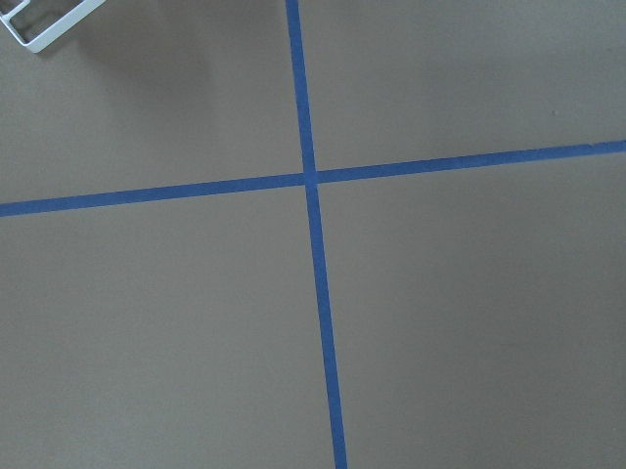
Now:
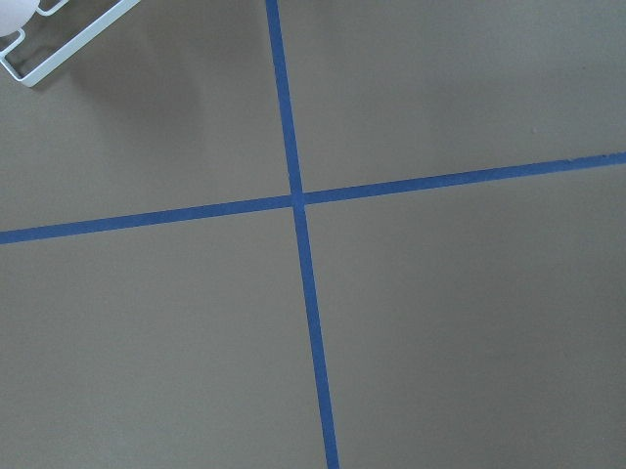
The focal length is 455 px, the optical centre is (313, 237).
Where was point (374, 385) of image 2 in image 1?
[383, 370]
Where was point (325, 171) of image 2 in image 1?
[339, 149]
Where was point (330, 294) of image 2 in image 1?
[341, 276]
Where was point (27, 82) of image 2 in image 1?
[33, 48]
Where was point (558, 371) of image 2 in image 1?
[571, 361]
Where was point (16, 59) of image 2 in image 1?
[21, 23]
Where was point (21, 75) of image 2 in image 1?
[26, 40]
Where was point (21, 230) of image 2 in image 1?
[23, 202]
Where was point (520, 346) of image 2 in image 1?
[534, 334]
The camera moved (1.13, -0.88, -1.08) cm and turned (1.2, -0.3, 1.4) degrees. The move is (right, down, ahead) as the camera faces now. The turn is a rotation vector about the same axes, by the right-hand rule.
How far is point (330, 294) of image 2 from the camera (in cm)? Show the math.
Same point in image 1: (341, 276)
Lens distortion: small
Without the rotation = (341, 276) rotated by (-1.2, 0.3, -1.4) degrees = (345, 285)
Shift in x = 345 - 330 = 15 px
Pixels from centre = 345 - 313 = 32 px
Depth = (focal length * move right - pixels from centre * move ahead) / shift = (455 * 1.13 - 32 * (-1.08)) / 15 = (514.15 - (-34.56)) / 15 = 548.71 / 15 = 36.6 cm
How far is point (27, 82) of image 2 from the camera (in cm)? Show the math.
Same point in image 1: (33, 48)
Lens distortion: small
Without the rotation = (33, 48) rotated by (-1.2, 0.3, -1.4) degrees = (34, 66)
Shift in y = 66 - 82 = -16 px
Pixels from centre = 66 - 237 = -171 px
Depth = (focal length * move down - pixels from centre * move ahead) / shift = (455 * (-0.88) - (-171) * (-1.08)) / (-16) = (-400.4 - 184.68) / (-16) = -585.08 / (-16) = 36.6 cm
